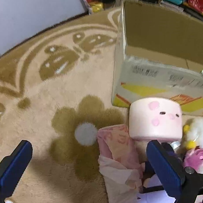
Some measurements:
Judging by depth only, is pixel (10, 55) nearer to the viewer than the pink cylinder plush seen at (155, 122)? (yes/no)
no

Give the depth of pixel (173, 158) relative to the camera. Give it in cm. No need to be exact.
It's 8 centimeters away.

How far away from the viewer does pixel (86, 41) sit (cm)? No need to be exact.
Estimated at 31 centimeters.

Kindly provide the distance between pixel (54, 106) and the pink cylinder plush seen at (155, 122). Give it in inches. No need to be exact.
Best guess: 6 inches.

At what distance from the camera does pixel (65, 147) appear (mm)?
Depth: 176 millimeters.

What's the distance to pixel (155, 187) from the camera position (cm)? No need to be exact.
It's about 13 centimeters away.

